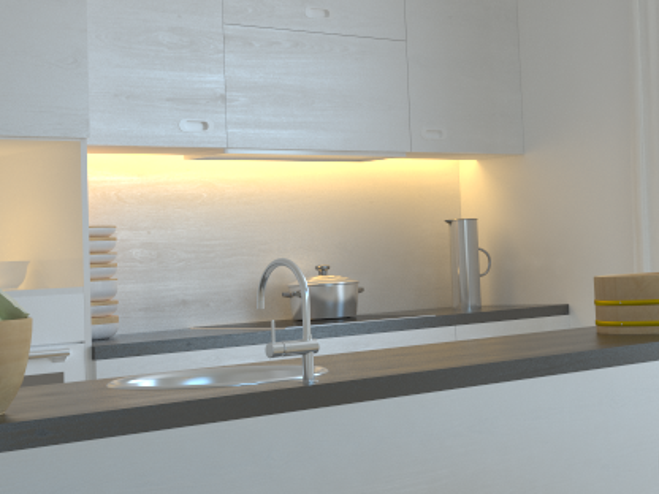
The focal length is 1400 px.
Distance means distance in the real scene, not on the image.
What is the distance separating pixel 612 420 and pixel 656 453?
16cm

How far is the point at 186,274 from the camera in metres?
5.06

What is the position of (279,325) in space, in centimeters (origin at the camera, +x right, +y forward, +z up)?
(-16, 480, -26)

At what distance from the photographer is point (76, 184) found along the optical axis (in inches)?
166

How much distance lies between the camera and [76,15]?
417cm

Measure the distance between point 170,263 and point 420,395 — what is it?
2.58 m

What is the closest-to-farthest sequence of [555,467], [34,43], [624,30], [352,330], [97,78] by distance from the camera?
[555,467], [34,43], [97,78], [352,330], [624,30]

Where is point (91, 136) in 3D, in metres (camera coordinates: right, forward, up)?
(-0.72, 4.41, 0.34)

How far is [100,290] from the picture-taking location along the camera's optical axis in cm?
454

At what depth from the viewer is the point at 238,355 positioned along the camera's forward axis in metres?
4.48

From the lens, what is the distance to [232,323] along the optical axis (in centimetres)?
517

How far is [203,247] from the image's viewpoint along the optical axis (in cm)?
511

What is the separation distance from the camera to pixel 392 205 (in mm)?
5644

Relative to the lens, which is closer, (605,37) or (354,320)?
(354,320)

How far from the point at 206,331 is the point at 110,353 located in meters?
0.57

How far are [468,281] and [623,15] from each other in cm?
122

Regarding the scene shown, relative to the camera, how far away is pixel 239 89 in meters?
4.75

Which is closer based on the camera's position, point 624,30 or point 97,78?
point 97,78

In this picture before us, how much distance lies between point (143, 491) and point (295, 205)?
3.20 meters

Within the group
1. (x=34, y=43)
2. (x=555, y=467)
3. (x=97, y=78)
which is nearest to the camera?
(x=555, y=467)

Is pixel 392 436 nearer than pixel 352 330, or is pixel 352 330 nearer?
pixel 392 436

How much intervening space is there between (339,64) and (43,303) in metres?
1.46

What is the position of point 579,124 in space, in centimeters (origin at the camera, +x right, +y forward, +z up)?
(96, 532, 47)
